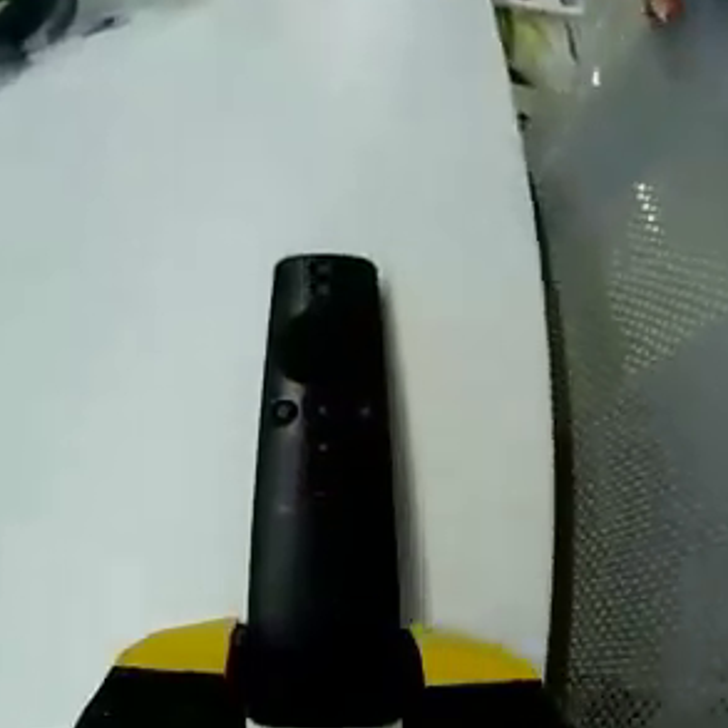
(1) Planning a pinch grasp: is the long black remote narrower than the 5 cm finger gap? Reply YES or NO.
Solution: YES.
